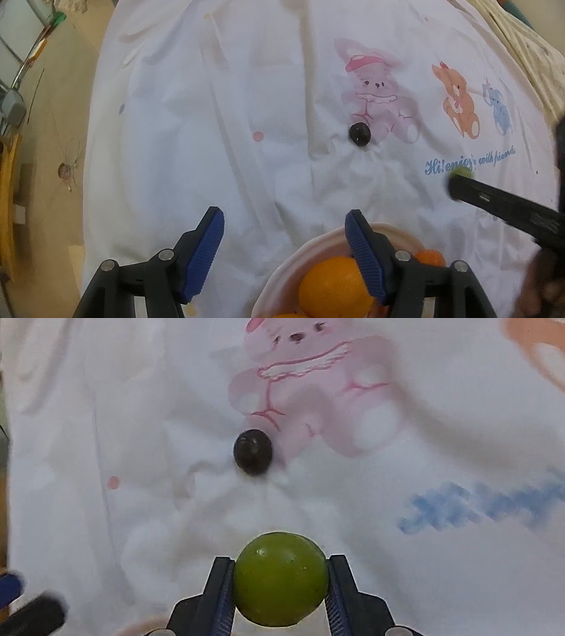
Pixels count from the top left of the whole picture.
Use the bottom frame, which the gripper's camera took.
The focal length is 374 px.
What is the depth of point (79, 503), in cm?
25.8
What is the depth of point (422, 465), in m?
0.166
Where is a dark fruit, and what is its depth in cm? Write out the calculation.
Pixel: (254, 450)
Edge pixels: (253, 429), (253, 477)
Apparent size = 477 - 429 = 48 px
Actual size ~ 2.7 cm
Distance from the camera = focal length * actual size / apparent size = 374 * 2.7 / 48 = 21.0 cm
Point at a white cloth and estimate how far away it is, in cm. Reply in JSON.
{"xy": [507, 586], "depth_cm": 13.2}
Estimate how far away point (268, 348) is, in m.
0.222
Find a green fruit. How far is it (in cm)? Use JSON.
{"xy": [280, 577], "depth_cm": 10.7}
